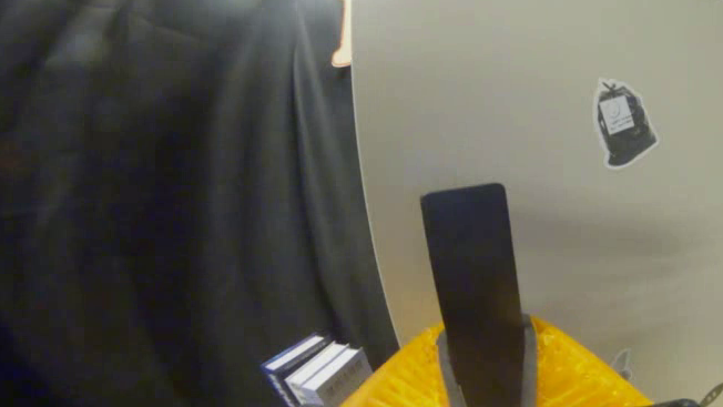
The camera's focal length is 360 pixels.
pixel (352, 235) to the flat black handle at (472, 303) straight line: 31.7 inches
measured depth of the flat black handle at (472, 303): 4.9 inches
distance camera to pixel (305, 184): 38.1 inches
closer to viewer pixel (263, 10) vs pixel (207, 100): pixel (207, 100)
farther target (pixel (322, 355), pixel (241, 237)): pixel (241, 237)
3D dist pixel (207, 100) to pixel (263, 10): 14.4 inches
